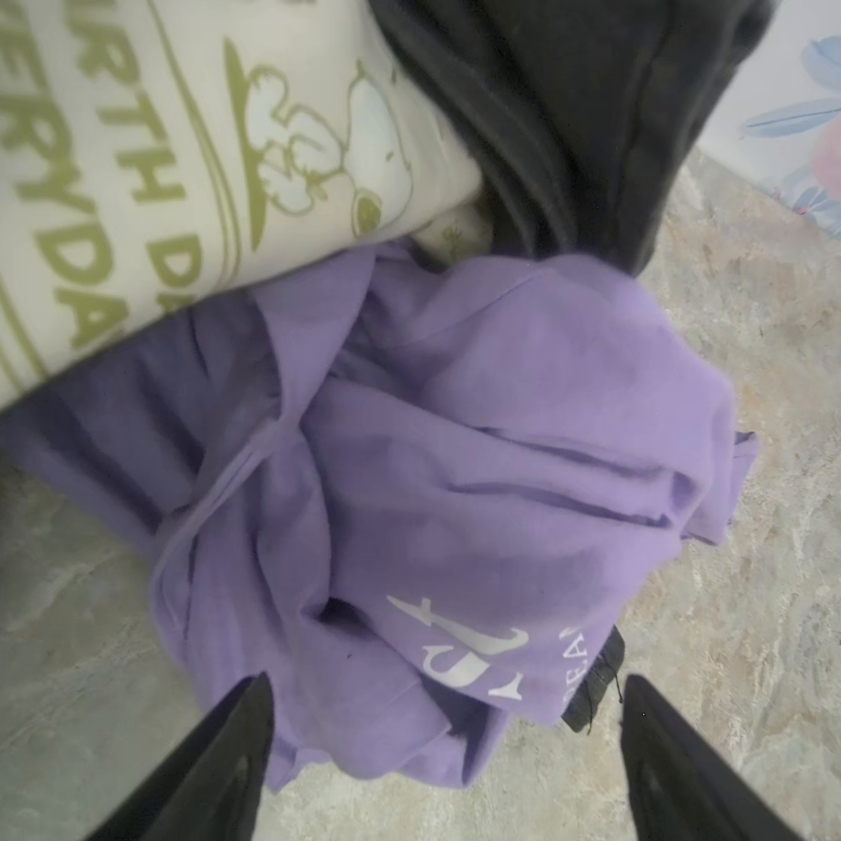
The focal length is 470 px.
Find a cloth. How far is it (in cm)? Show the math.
Position in the image: (405, 462)
Opposite edges: (170, 652), (640, 287)
Size in the image = √((640 − 170)² + (652 − 287)²) = 595 px
Real size ≈ 17.9 cm
Distance from the camera = focal length × real size ÷ size in the image = 470 × 17.9 ÷ 595 = 14.1 cm
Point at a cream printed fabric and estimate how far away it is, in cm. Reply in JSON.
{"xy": [55, 167], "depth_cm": 6.3}
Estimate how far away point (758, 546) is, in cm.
33.5
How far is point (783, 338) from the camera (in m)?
0.417
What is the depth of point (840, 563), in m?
0.374
